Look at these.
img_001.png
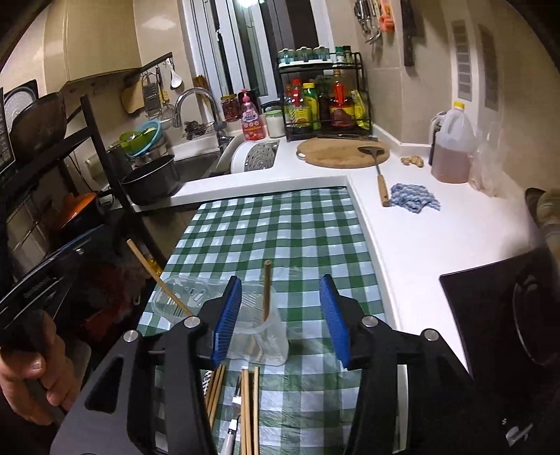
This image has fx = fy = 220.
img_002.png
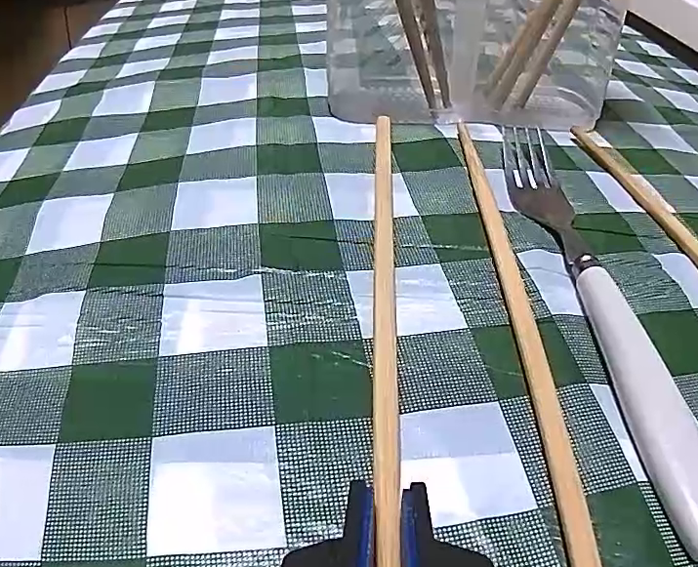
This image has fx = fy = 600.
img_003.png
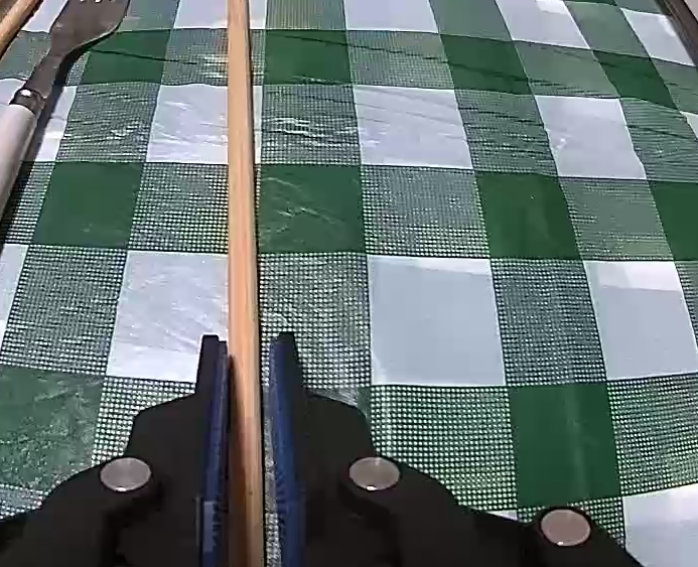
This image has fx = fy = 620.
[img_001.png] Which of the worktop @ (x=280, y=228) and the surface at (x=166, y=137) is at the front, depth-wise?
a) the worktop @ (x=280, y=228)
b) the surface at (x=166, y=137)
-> a
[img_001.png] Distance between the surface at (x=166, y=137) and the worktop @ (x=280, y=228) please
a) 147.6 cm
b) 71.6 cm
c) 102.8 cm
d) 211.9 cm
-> c
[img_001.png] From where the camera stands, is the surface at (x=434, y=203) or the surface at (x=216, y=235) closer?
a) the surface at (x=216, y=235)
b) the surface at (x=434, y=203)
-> b
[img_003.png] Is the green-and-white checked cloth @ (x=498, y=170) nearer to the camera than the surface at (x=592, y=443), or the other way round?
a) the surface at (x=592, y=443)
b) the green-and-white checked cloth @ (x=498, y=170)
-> a
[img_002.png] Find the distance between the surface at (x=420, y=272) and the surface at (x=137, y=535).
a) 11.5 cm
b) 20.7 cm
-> a
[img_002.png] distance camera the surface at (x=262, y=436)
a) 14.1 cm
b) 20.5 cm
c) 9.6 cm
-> a
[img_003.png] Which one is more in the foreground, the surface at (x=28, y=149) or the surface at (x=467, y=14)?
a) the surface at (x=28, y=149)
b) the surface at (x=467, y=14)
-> a
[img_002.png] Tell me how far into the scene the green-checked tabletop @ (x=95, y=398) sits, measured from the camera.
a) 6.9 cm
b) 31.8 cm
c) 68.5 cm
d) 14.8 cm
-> d
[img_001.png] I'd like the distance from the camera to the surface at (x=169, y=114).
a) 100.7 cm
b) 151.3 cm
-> a
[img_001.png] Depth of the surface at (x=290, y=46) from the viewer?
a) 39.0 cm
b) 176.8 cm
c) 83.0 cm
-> c
